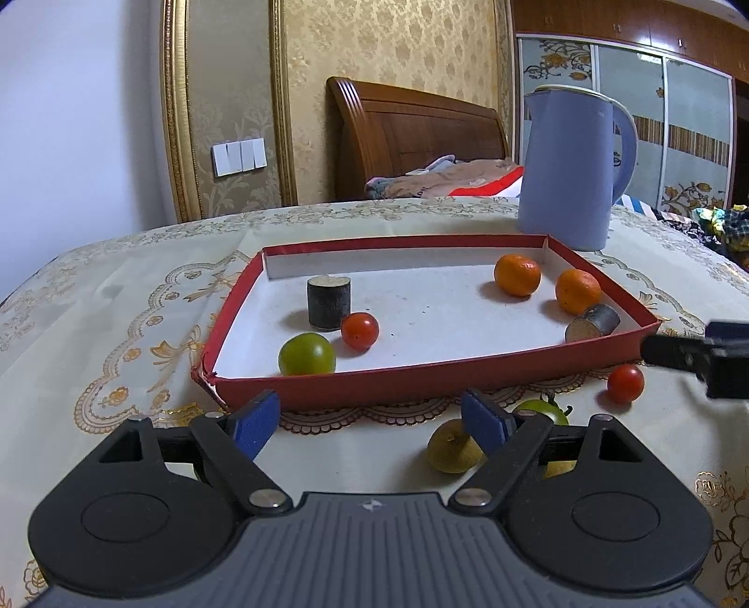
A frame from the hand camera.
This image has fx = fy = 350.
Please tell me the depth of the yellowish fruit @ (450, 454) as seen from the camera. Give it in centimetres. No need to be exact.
15 centimetres
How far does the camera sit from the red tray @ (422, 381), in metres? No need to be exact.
0.18 metres
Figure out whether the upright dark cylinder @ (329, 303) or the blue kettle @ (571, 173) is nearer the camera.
The upright dark cylinder
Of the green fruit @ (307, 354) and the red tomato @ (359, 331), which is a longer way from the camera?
The red tomato
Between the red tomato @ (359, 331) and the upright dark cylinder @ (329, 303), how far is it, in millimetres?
39 millimetres
